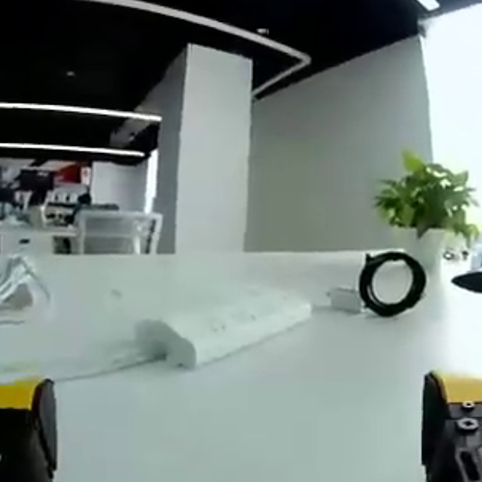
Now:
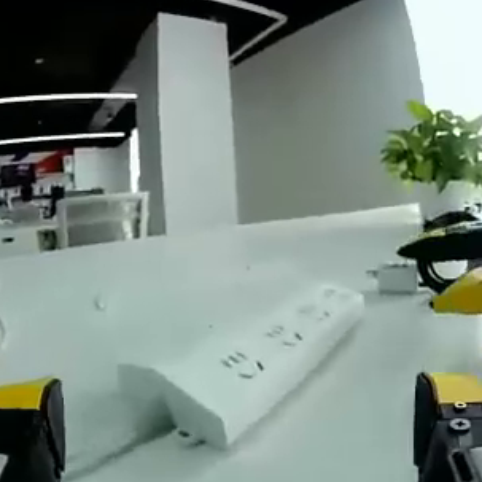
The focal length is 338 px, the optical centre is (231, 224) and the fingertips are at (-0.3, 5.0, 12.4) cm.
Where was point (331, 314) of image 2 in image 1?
[282, 311]
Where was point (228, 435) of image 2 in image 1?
[197, 358]
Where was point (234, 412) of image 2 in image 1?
[203, 345]
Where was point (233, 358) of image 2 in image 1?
[209, 321]
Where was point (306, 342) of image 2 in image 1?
[258, 322]
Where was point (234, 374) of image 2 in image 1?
[208, 328]
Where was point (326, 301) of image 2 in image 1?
[281, 303]
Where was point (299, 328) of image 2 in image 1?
[256, 314]
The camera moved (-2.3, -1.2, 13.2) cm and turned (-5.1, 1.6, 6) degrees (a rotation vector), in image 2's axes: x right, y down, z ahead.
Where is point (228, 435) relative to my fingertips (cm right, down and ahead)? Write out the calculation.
Match in image 1: (197, 358)
Lens distortion: too large to triangulate
Depth by eye ~ 14.1 cm
Right of the camera ~ -0.2 cm
Down from the camera ~ 10.2 cm
Offset = (right, down, depth) - fingertips = (-0.2, 10.2, 14.1) - (-0.3, 5.0, 12.4) = (0.1, 5.2, 1.7) cm
Between the fingers? no
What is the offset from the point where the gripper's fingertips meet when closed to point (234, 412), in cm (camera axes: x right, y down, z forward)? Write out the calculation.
Match in image 1: (203, 345)
Lens distortion: too large to triangulate
Depth by eye ~ 14.9 cm
Right of the camera ~ 0.2 cm
Down from the camera ~ 9.4 cm
Offset = (right, down, depth) - fingertips = (0.2, 9.4, 14.9) - (-0.3, 5.0, 12.4) = (0.5, 4.4, 2.5) cm
Between the fingers? no
